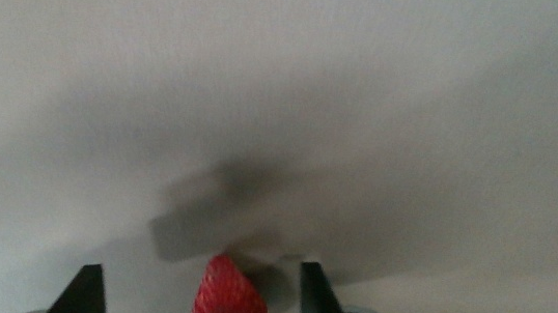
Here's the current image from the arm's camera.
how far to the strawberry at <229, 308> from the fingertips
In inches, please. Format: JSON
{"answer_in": 1.1}
